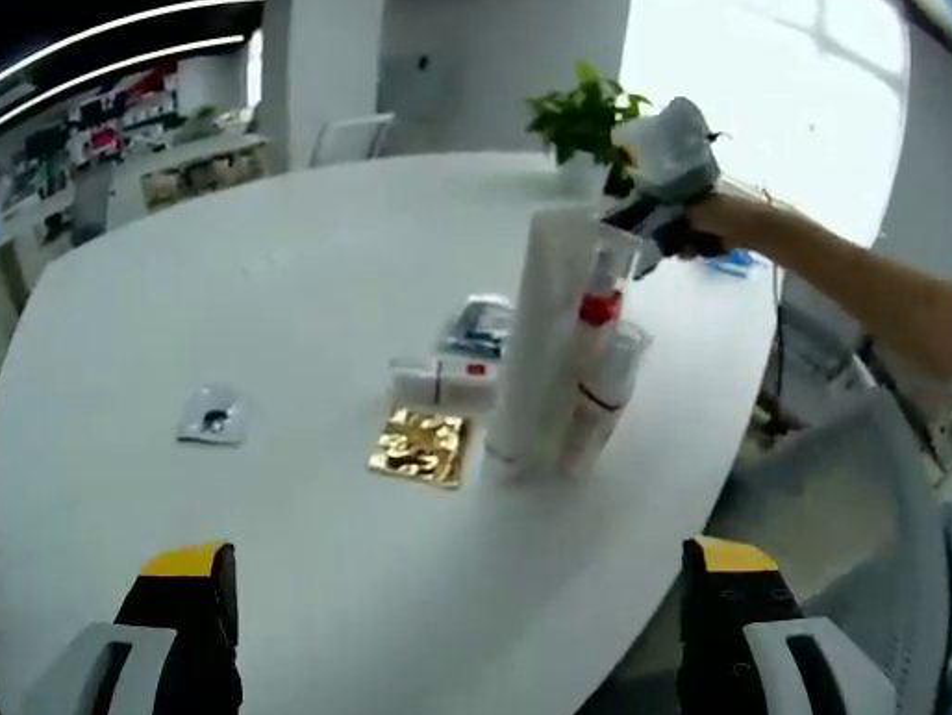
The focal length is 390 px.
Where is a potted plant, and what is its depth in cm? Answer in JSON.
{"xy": [586, 115], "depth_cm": 79.0}
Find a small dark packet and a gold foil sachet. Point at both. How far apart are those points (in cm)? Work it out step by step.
Small dark packet: pixel (210, 415), depth ≈ 28.3 cm
Gold foil sachet: pixel (421, 445), depth ≈ 28.3 cm
Gap across the image ≈ 17.9 cm
Depth gap = 28.3 − 28.3 = 0.0 cm
Straight-line distance = √(gap across the image² + depth gap²) = √(17.9² + 0.0²) = 17.9 cm
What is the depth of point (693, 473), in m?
0.28
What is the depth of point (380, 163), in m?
1.04
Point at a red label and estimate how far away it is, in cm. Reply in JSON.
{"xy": [476, 369], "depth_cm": 30.6}
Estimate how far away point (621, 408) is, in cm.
21.8
